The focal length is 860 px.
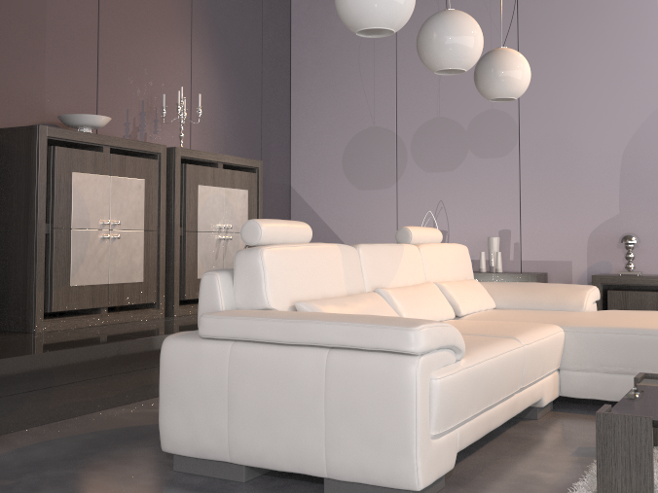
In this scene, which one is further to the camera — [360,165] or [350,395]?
[360,165]

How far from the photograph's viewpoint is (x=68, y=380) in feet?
12.3

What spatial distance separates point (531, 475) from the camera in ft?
9.71

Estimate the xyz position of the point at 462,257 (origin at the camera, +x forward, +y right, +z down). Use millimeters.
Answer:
(4965, 757, 58)

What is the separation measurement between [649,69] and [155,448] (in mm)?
4634

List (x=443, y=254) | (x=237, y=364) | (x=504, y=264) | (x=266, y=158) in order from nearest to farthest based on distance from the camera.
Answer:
1. (x=237, y=364)
2. (x=443, y=254)
3. (x=504, y=264)
4. (x=266, y=158)

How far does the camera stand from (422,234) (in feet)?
15.3

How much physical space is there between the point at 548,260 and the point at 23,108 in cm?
390

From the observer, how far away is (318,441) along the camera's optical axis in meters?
2.63

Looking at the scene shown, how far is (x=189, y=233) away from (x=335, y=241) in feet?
6.72

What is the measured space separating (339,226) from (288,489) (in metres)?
4.68

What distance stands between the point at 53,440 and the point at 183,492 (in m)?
0.89

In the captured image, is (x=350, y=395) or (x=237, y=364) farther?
(x=237, y=364)

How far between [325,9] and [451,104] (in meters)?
1.45

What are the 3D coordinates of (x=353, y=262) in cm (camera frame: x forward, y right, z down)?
(368, 10, 6)

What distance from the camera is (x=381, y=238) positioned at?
281 inches

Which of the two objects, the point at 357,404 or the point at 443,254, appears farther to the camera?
the point at 443,254

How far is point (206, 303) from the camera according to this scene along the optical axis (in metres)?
3.04

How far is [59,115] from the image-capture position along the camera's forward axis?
5.02m

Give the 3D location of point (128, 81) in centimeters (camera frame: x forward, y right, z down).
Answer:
(558, -132, -109)

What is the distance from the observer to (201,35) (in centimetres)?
631

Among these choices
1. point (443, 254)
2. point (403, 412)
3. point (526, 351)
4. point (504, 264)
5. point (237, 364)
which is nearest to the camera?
point (403, 412)

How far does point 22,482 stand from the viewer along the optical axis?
9.02 feet
